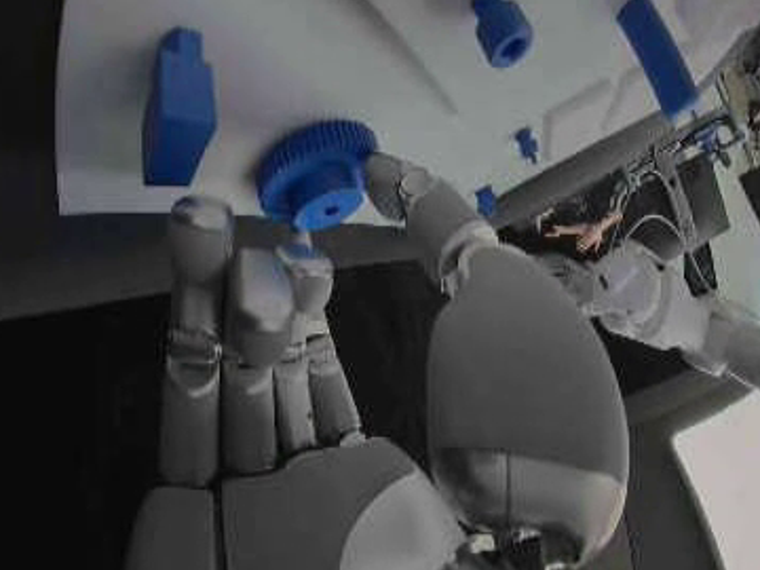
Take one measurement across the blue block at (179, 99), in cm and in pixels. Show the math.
Physical span ≈ 3.1 cm
Edge pixels: (179, 28), (179, 186)
Span in pixels = 186 − 28 = 158 px
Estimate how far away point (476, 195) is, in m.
0.286
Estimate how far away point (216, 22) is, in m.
0.052
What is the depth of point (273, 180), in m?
0.108
